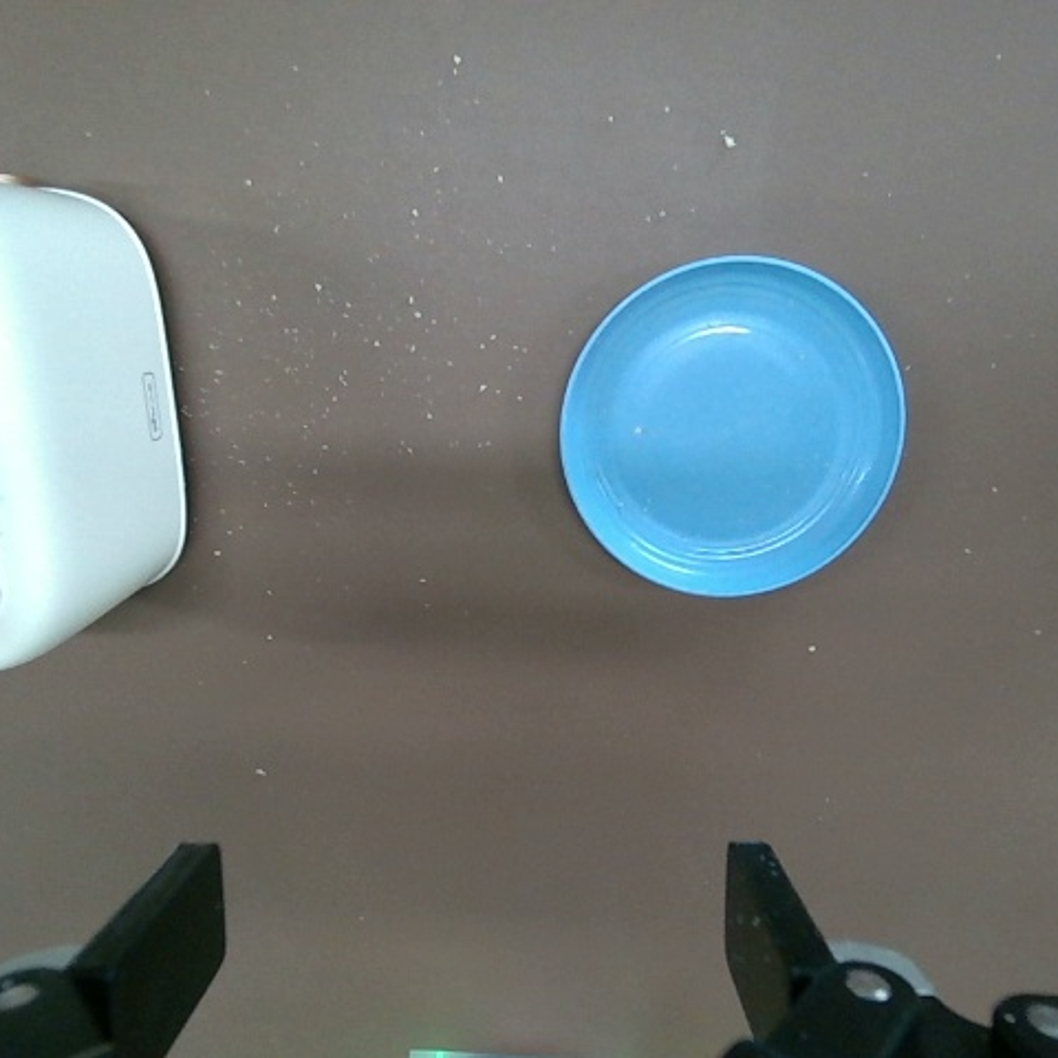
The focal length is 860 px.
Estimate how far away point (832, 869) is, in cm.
60.5
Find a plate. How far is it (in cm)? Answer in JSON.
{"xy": [732, 424], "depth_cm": 50.8}
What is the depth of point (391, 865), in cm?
60.7
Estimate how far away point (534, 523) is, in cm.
53.4
